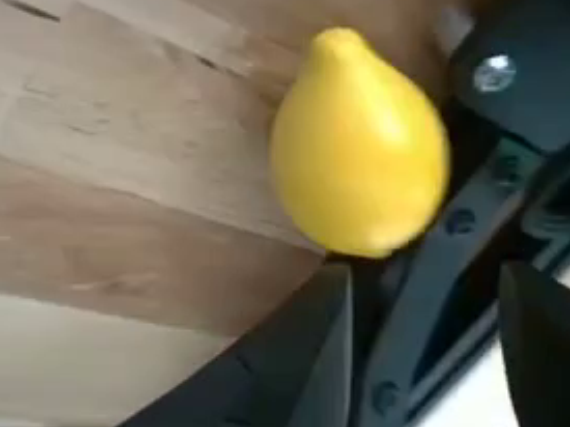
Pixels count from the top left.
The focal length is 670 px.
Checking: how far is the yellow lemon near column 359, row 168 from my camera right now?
15.6cm

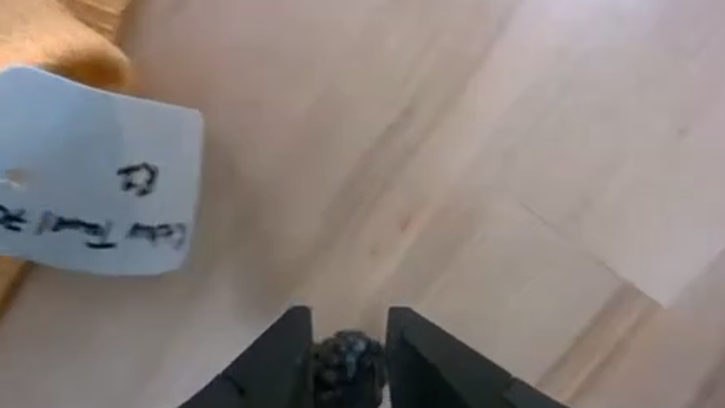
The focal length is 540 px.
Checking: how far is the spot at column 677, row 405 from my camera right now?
12.6cm

